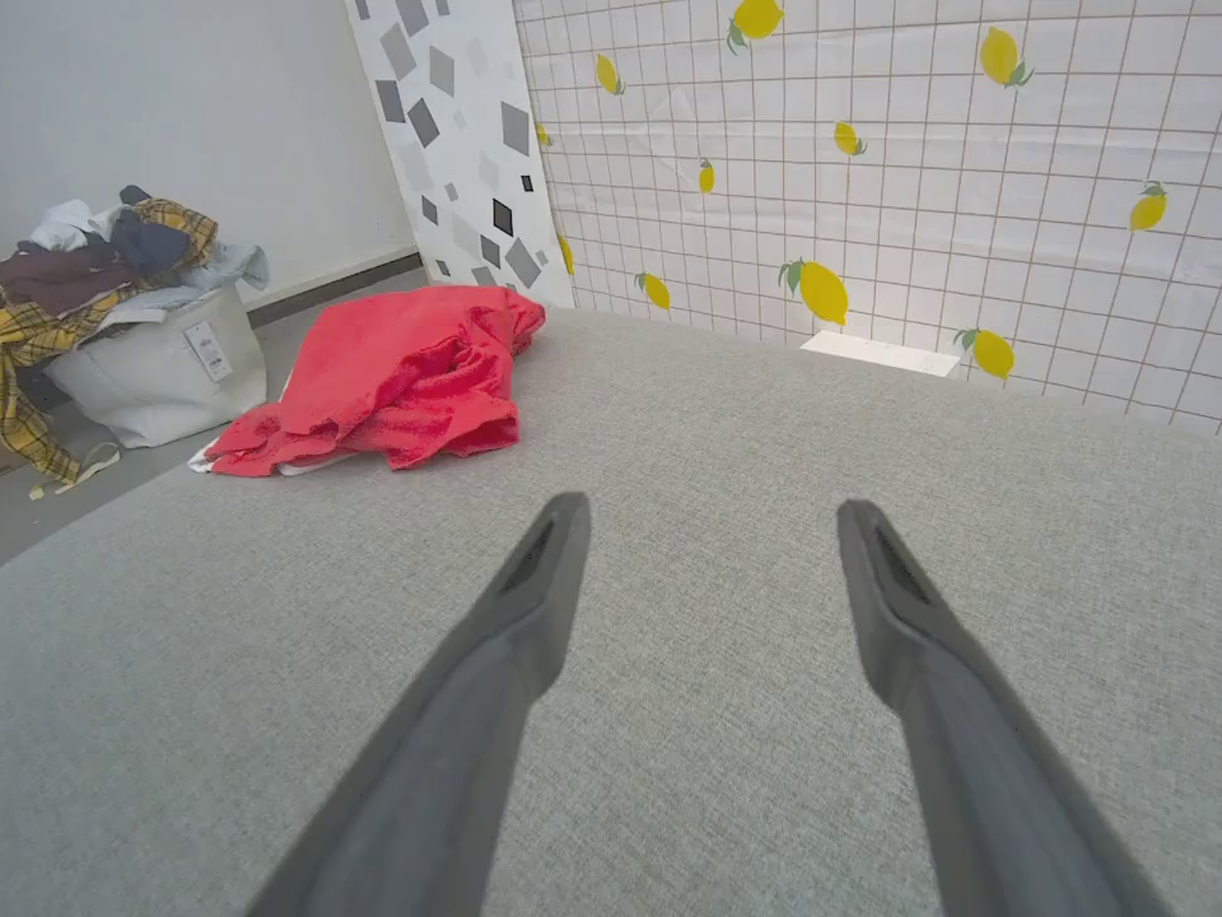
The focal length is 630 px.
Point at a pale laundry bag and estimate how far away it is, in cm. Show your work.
Pixel: (161, 380)
Edge pixels: (138, 323), (186, 436)
Span in pixels = sqrt((186 - 138)^2 + (436 - 323)^2) = 123 px
Physical span: about 22.5 cm
Depth = focal length * physical span / span in pixels = 630 * 22.5 / 123 = 115.2 cm
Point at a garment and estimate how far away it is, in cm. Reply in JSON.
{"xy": [404, 367], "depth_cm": 35.3}
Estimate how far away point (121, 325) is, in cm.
105.0
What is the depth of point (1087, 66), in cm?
59.6
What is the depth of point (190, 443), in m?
1.18
